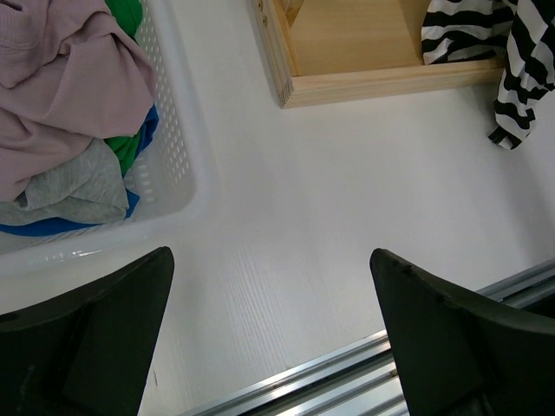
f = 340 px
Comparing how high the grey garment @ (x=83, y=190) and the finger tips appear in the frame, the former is higher.
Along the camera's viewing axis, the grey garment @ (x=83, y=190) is 287 mm out.
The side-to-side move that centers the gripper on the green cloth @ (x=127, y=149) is 145 mm to the left.
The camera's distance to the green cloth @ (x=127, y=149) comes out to 326 mm.
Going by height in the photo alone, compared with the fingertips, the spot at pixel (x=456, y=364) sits lower.
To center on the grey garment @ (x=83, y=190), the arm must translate left.
